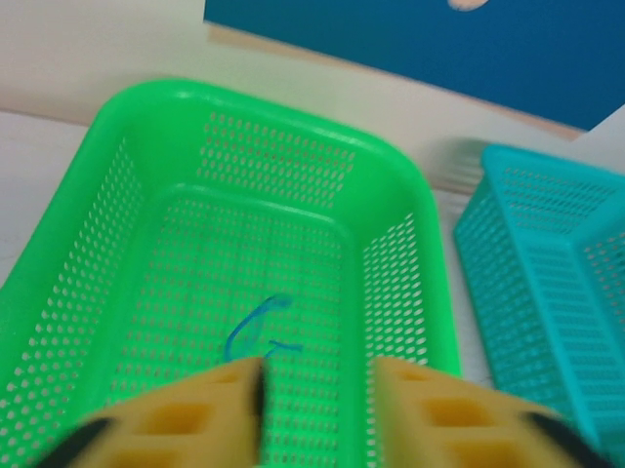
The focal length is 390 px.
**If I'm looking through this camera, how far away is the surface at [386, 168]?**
13.4 in

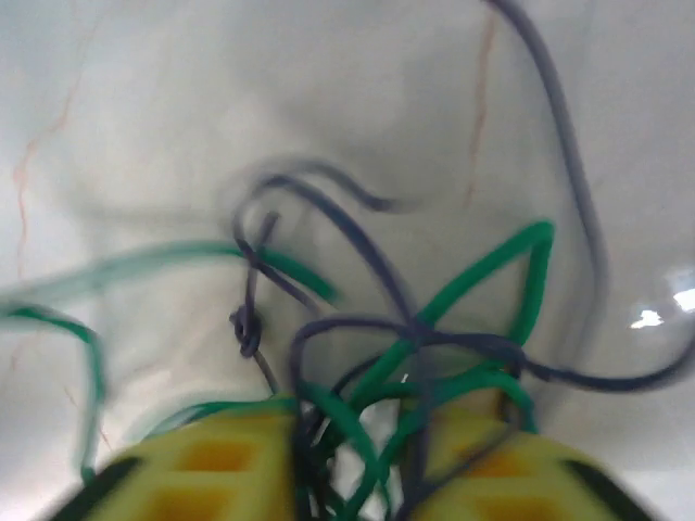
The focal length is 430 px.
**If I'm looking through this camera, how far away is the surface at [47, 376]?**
4.8 in

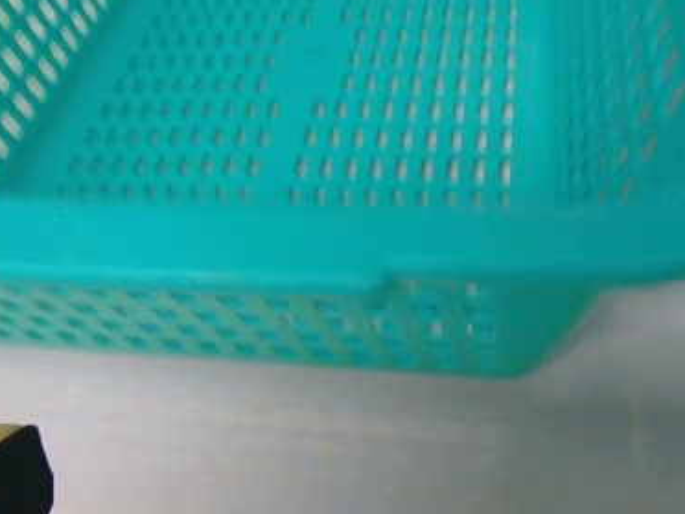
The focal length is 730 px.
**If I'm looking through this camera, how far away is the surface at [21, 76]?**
11.0 in

